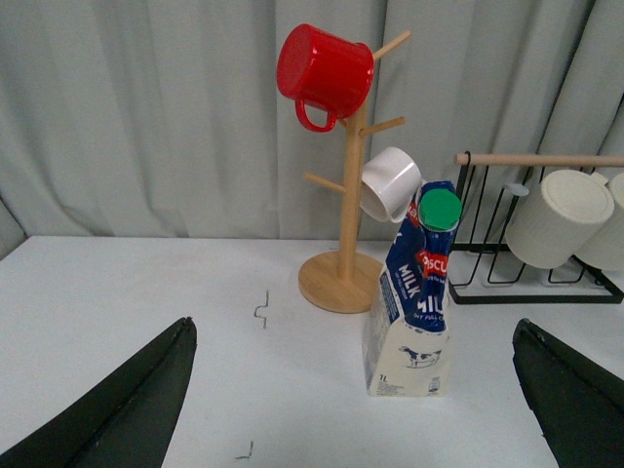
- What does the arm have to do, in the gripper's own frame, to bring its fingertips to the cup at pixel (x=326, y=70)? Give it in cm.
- The TCP reaches the cup at pixel (x=326, y=70) after a tool-frame translation of 0.4 cm right, 2.8 cm up and 29.4 cm forward.
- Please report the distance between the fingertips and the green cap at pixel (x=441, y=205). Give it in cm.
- The green cap at pixel (x=441, y=205) is 21.2 cm away.
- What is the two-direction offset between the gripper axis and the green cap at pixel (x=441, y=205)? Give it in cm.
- The alignment correction needed for the green cap at pixel (x=441, y=205) in gripper coordinates is 8.7 cm right and 5.3 cm down.
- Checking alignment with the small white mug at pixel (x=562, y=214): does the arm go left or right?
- My answer: right.
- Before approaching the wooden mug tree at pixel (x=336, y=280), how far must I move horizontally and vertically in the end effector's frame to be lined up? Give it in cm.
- The in-plane displacement from the gripper axis to the wooden mug tree at pixel (x=336, y=280) amounts to 2.4 cm right and 23.5 cm down.
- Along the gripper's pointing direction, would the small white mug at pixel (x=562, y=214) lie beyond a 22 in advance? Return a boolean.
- False
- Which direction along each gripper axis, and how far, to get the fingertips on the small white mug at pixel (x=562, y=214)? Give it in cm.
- Using the gripper's own axes, the move from the fingertips to the small white mug at pixel (x=562, y=214) is 25.2 cm right, 10.8 cm down and 28.4 cm forward.
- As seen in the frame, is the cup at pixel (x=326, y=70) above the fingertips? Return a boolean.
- True.
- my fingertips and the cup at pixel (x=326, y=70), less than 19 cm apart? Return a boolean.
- False
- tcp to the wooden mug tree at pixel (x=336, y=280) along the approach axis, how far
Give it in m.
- 0.343 m along the approach axis.
